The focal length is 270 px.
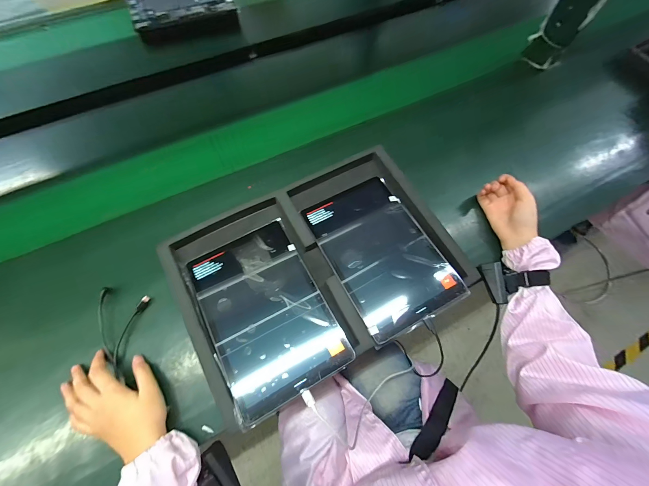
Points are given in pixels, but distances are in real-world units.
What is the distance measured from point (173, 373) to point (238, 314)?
5.12 inches

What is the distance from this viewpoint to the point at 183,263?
44.0 cm

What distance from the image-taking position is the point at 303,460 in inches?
19.26

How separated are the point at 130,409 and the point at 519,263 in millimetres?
599

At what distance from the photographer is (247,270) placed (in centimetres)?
44.0

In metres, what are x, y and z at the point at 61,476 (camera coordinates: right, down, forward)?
(-0.338, 0.301, 0.353)

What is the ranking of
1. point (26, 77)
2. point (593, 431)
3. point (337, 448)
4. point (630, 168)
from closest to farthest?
1. point (593, 431)
2. point (337, 448)
3. point (630, 168)
4. point (26, 77)

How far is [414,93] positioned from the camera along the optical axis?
0.973 metres

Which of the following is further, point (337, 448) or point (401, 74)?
point (401, 74)

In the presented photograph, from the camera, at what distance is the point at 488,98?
790 millimetres

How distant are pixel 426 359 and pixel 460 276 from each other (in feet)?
2.784

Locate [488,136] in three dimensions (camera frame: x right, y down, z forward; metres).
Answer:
(0.502, -0.326, 0.838)

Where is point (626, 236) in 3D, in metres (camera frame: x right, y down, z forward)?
(0.984, -0.021, 0.895)

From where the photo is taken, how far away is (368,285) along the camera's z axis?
426 millimetres

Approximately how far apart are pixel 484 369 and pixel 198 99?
151.0cm

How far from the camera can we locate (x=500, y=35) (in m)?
0.697

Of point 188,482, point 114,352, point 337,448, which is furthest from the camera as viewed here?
point 337,448

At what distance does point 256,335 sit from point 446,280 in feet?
0.993

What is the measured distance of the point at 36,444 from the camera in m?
0.369

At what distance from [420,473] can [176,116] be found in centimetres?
119.3

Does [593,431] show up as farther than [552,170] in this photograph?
No

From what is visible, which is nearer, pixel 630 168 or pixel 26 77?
pixel 630 168

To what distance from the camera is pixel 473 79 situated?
800 mm
